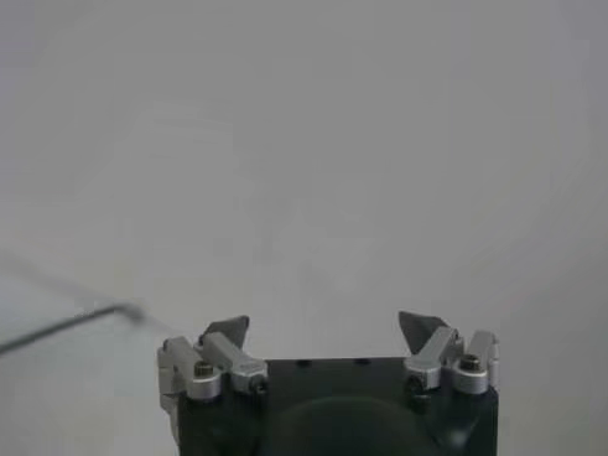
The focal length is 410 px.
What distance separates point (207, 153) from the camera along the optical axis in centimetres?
43.1

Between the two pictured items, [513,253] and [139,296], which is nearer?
[513,253]

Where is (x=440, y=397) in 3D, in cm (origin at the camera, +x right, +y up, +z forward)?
(4.9, -6.1, 14.5)

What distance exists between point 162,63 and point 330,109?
18.4cm

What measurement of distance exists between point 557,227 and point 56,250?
0.56 metres

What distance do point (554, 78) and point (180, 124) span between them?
0.35 m

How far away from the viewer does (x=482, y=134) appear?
0.35m

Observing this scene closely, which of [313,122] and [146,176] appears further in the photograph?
[146,176]

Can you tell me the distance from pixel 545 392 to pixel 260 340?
0.29 metres

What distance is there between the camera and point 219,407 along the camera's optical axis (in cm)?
14.2

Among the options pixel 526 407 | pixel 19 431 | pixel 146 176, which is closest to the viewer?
pixel 19 431

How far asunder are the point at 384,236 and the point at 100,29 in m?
0.37

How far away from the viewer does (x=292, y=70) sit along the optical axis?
38.8 centimetres

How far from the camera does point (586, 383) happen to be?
37.0 centimetres

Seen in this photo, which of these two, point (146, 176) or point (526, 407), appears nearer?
point (526, 407)

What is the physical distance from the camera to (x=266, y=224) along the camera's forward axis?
0.43 meters

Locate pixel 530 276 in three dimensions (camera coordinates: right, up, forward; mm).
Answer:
(208, -45, 366)

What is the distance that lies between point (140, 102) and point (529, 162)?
39.0 cm

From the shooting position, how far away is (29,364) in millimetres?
406

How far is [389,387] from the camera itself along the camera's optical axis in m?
0.15

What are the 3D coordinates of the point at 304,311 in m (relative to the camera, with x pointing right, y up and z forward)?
(0.000, -0.089, 0.435)

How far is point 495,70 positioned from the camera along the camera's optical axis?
1.121ft

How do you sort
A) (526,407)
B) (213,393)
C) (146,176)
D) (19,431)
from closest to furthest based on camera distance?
(213,393)
(19,431)
(526,407)
(146,176)
